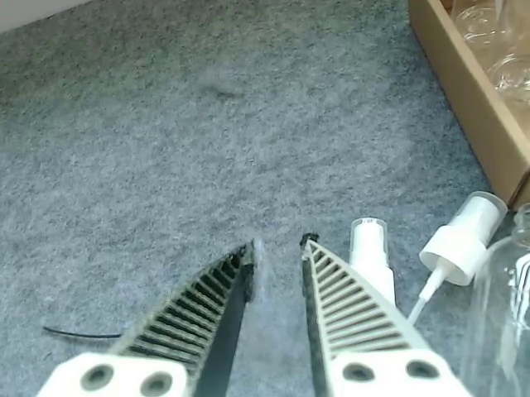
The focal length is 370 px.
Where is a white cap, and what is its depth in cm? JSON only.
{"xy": [453, 254], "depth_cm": 16.0}
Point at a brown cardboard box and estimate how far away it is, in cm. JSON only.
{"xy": [498, 138], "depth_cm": 16.4}
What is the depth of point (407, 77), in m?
0.235
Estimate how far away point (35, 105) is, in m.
0.340
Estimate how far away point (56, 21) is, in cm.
40.1
